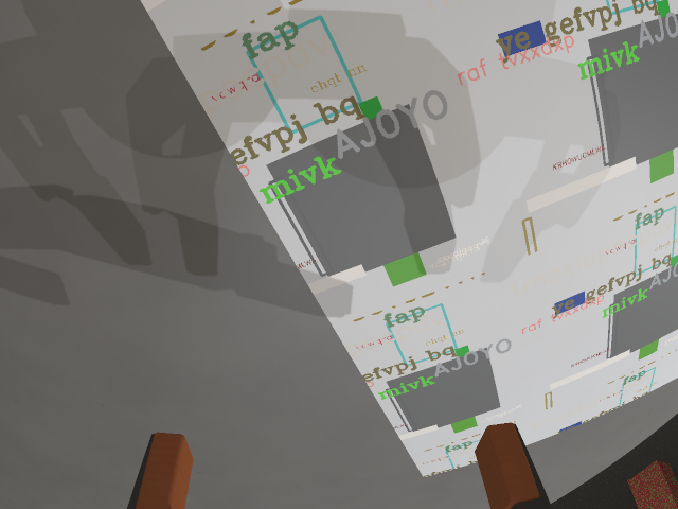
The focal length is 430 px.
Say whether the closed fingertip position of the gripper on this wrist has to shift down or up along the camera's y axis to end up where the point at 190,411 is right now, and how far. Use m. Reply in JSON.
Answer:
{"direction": "down", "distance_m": 0.020}

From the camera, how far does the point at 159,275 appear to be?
0.154m

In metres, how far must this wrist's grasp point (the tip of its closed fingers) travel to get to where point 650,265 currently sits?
0.156

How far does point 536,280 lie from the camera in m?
0.163

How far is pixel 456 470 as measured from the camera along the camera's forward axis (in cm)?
24.5

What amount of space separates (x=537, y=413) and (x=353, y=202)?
168 millimetres

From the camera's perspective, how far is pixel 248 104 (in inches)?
4.78

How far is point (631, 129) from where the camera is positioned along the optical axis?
128 mm

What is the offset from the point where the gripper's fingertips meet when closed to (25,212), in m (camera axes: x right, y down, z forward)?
(-0.120, -0.077, 0.010)

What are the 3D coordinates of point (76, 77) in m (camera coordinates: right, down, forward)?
(-0.082, -0.056, 0.111)

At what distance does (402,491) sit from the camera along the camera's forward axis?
0.258m

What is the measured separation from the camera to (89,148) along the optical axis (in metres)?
0.125

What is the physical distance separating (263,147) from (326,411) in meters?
0.133

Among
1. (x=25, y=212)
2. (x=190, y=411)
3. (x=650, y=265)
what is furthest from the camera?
(x=190, y=411)

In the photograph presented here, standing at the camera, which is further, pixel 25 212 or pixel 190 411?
pixel 190 411

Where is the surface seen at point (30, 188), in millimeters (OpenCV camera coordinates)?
(-114, -25, 131)

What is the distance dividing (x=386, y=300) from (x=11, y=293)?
16.7 cm

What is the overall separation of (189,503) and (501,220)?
28.2 cm

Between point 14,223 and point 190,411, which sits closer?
point 14,223

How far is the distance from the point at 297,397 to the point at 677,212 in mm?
192

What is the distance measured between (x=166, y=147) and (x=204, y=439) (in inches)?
6.47

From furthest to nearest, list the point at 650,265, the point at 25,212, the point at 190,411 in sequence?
the point at 190,411 → the point at 650,265 → the point at 25,212

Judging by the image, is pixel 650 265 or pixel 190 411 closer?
pixel 650 265

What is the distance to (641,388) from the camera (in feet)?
0.704

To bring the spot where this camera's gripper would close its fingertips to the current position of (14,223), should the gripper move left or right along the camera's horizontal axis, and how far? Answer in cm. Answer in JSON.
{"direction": "left", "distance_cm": 12.9}

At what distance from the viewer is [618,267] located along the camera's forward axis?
0.162 m

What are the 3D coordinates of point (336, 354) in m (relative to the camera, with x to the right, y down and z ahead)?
(-0.001, 0.042, 0.180)
